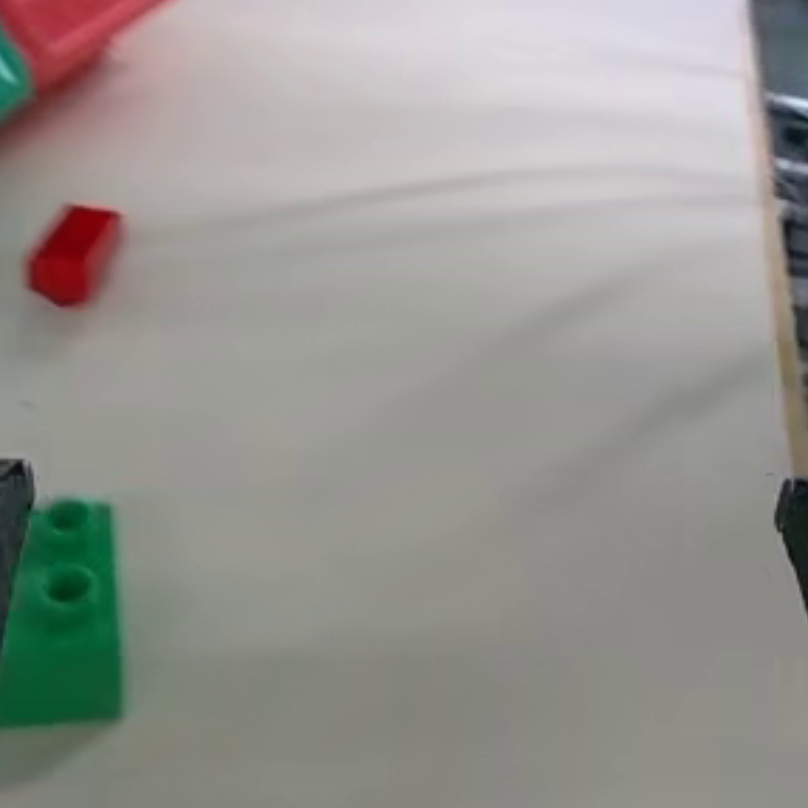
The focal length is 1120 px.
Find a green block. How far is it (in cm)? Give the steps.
Position in the image: (63, 634)
Edge pixels: (56, 502), (56, 724)
Apparent span = 724 - 502 = 222 px
True span ≈ 3.6 cm
Depth = focal length * true span / apparent span = 1120 * 3.6 / 222 = 18.2 cm
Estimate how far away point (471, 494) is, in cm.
22.9
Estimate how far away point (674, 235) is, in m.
0.33
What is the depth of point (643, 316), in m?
0.29
